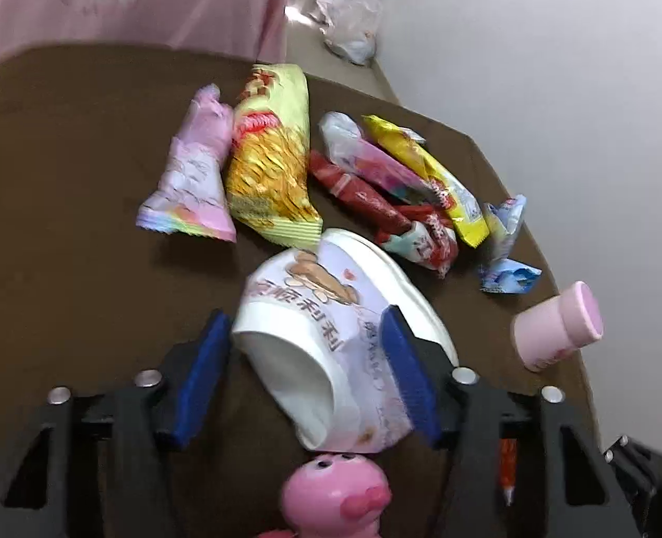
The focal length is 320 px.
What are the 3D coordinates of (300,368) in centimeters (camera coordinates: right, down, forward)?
(-1.0, 3.3, 10.3)

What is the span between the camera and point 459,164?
33.0cm

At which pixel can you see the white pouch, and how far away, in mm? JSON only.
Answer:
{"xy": [333, 343], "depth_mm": 105}

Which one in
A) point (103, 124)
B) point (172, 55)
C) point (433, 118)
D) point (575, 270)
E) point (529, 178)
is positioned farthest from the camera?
point (433, 118)

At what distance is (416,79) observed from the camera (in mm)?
1180

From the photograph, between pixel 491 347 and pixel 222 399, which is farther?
pixel 491 347

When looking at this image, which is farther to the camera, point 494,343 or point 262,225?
point 494,343

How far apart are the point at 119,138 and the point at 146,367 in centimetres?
12.4

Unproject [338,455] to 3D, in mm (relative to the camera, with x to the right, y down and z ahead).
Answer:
(4, 69, 104)

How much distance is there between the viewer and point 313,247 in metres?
0.140

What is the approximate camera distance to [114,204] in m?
0.123

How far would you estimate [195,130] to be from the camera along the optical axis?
137 mm

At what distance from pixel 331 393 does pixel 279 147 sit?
0.114m

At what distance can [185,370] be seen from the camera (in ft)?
0.258

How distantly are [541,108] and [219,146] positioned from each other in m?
0.918

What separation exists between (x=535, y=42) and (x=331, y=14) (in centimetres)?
105.8

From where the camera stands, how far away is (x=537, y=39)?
2.005 ft

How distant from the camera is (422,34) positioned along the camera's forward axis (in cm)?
110.2
